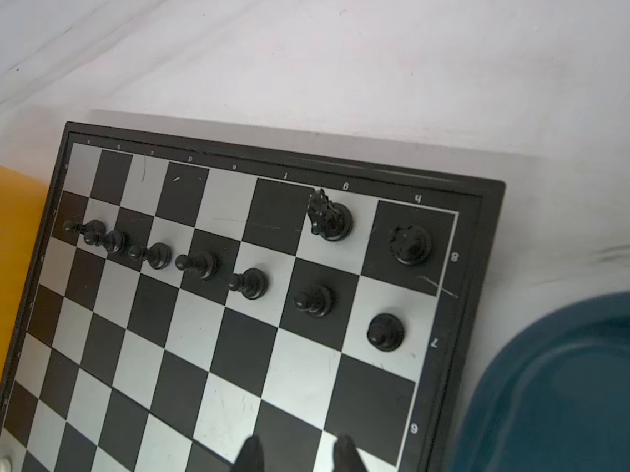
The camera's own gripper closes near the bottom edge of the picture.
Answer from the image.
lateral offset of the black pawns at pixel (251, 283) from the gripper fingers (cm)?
2.0cm left.
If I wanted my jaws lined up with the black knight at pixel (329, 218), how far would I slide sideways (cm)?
1.8cm right.
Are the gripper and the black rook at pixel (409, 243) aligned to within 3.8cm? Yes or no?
No.
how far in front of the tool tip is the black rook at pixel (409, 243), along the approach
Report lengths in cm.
8.0cm.
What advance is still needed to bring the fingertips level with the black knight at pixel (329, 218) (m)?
0.095m.
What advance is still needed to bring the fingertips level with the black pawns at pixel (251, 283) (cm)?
10.2cm.
